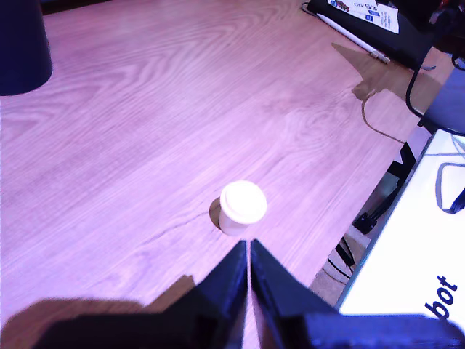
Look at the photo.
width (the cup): 3.6 cm
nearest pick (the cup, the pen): the cup
